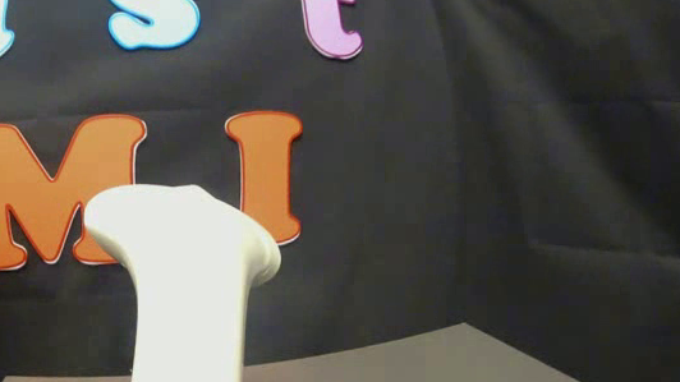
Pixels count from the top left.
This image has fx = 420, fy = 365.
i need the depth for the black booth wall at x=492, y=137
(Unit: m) 1.12 meters.
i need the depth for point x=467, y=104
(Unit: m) 1.16 meters.
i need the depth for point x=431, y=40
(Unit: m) 1.16 meters.
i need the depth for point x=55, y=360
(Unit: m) 0.65 meters.
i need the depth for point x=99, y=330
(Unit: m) 0.70 meters.
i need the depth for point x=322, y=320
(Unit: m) 0.98 meters.
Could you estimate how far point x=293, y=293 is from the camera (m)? 0.94 meters.
